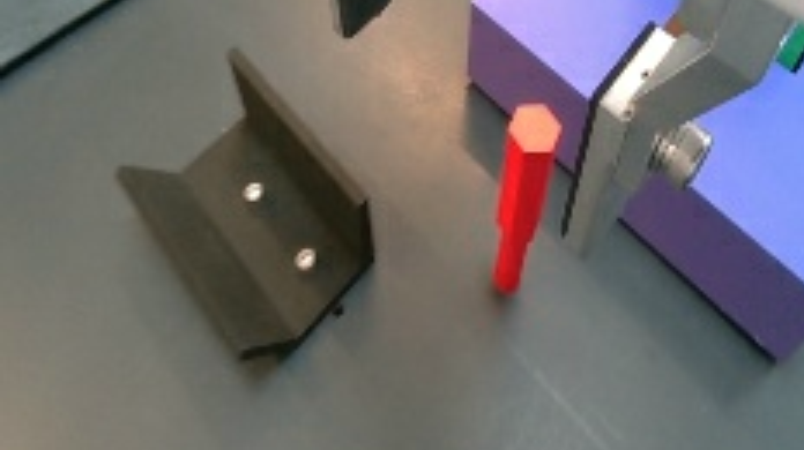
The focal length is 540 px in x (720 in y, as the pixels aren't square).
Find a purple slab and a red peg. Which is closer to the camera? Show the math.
Purple slab: pixel (781, 219), depth ≈ 26.7 cm
Red peg: pixel (535, 133), depth ≈ 23.0 cm
Compare the depths: 23.0 < 26.7
Closer to the camera: red peg
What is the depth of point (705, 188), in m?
0.28
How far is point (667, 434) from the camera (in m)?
0.28
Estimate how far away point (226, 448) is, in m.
0.27
